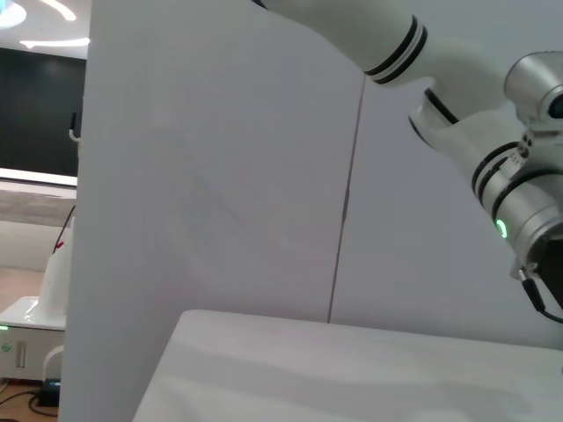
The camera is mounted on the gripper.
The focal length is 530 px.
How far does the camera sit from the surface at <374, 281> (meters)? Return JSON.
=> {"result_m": 0.824}
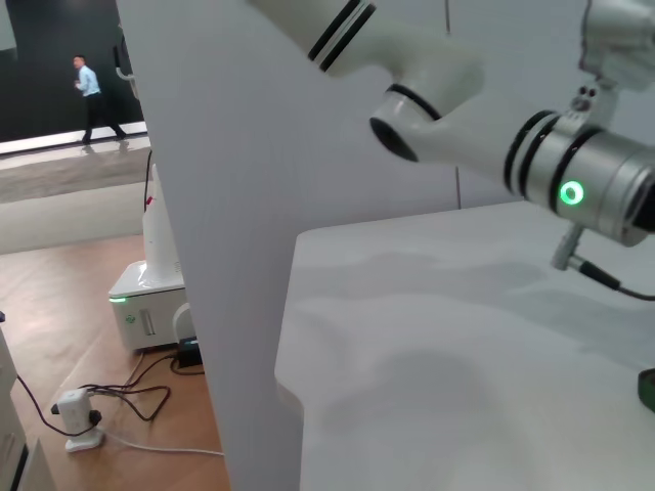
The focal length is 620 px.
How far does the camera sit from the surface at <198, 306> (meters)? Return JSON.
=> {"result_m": 0.875}
